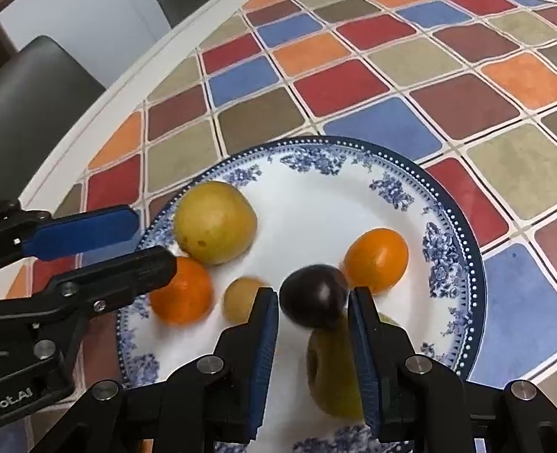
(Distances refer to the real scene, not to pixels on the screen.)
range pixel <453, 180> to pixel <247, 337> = 17.0 cm
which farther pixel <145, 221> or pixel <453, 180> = pixel <145, 221>
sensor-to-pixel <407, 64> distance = 27.7 cm
